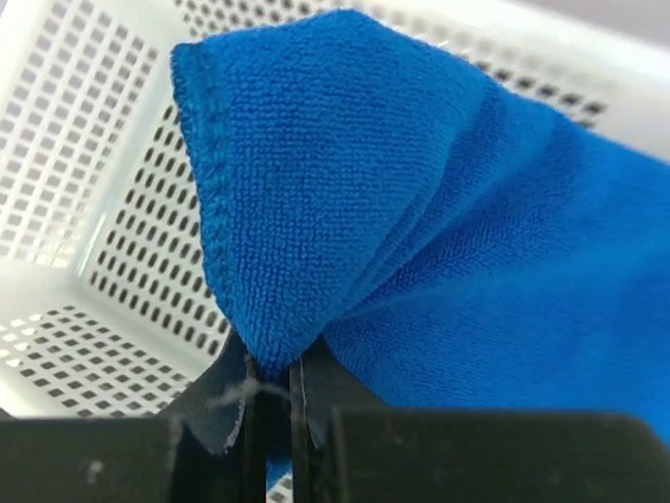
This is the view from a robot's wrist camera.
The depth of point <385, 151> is 125 millimeters.
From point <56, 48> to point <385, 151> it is 260 millimeters.
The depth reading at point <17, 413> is 263 millimeters.
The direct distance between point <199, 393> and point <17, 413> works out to 230 millimeters.
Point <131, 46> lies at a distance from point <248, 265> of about 285 millimeters.
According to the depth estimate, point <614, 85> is 239 millimeters from the camera.
